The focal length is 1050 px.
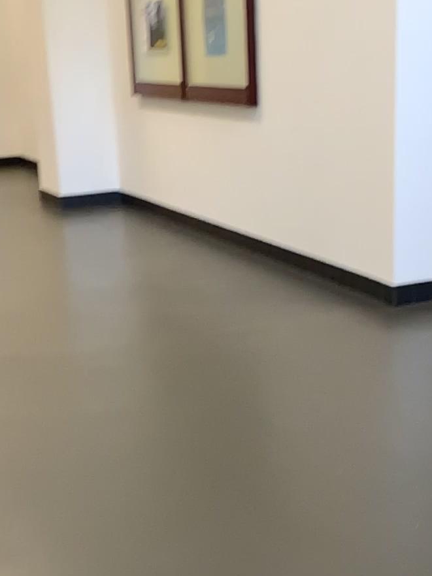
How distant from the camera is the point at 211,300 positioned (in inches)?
188

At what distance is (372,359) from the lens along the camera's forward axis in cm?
385

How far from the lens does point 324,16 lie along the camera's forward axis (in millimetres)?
4738

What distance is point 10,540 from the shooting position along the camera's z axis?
2.55 metres

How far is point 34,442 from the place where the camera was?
3182 millimetres

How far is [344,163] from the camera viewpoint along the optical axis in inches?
187

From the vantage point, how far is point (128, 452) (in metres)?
3.09

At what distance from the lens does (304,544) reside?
247 centimetres

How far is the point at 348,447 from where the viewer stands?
3050 mm

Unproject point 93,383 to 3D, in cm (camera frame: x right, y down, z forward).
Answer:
(-43, 34, 370)
